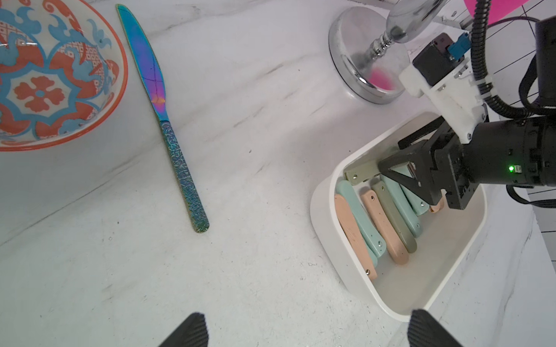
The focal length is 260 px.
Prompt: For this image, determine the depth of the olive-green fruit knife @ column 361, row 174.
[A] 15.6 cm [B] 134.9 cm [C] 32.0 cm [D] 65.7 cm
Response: [C]

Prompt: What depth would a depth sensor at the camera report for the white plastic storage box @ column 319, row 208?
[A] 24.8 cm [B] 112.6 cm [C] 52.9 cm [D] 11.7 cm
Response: [A]

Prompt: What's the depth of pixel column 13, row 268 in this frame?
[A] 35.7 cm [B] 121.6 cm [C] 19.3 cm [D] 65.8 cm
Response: [C]

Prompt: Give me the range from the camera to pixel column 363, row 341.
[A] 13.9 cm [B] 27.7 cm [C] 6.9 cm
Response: [B]

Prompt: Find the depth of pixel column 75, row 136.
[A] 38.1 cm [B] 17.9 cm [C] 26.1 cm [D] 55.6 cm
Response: [B]

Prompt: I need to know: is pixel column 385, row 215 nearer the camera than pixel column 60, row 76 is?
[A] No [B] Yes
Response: [A]

